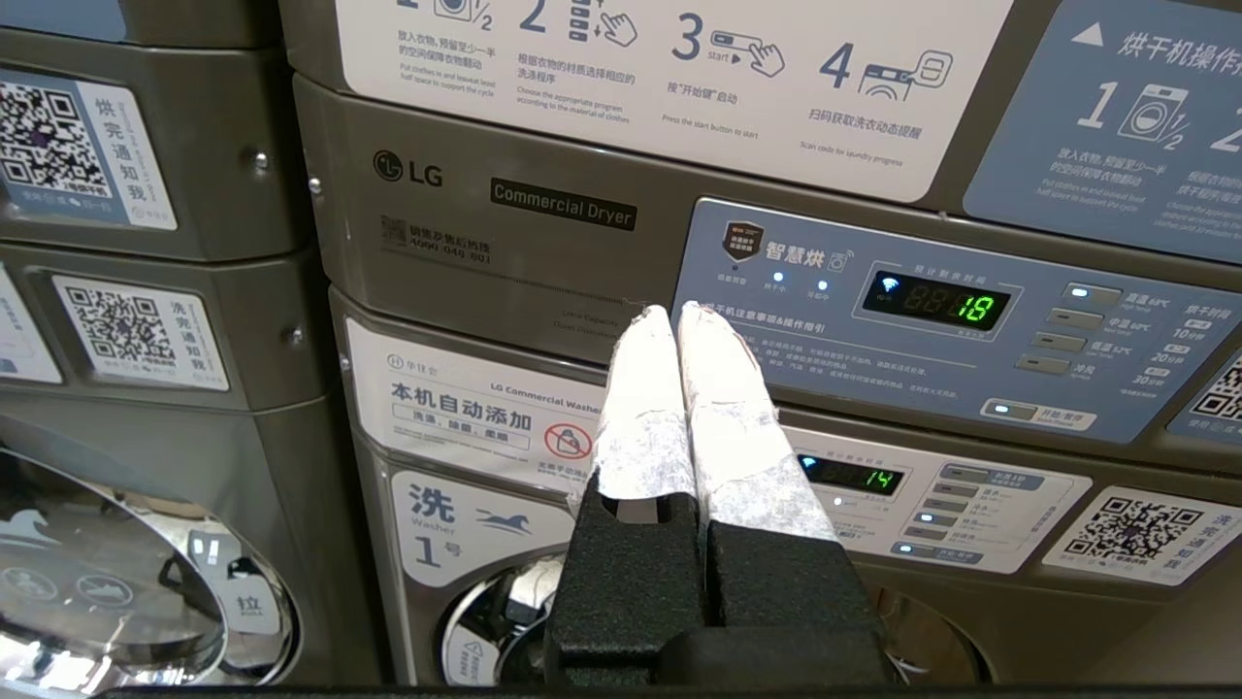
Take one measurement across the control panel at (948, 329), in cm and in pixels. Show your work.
True size ~ 27.9 cm
Endpoints: (678, 280), (1192, 373)
Size in pixels = sqrt((1192 - 678)**2 + (373 - 280)**2) = 522 px
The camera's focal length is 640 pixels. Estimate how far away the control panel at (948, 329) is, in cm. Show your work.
Depth = focal length * true size / size in pixels = 640 * 27.9 / 522 = 34.2 cm
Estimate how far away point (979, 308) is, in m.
0.32
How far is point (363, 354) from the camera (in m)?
0.41
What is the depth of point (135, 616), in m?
0.68
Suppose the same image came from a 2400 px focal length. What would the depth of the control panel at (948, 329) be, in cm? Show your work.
Depth = focal length * true size / size in pixels = 2400 * 27.9 / 522 = 128.3 cm
